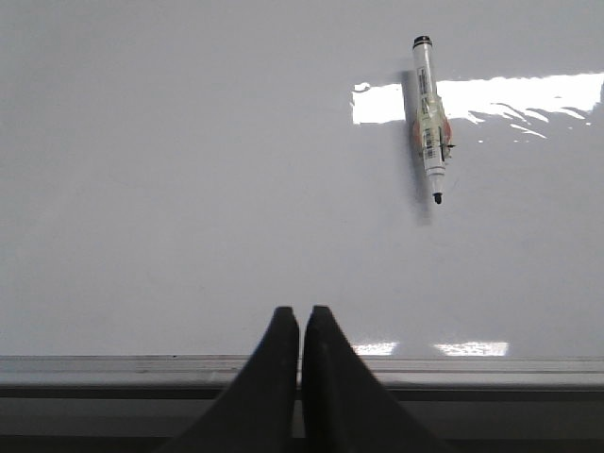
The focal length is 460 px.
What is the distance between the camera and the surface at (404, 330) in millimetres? About 323 mm.
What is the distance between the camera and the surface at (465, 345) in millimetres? About 320 mm.
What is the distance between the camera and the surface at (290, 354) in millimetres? About 89 mm.
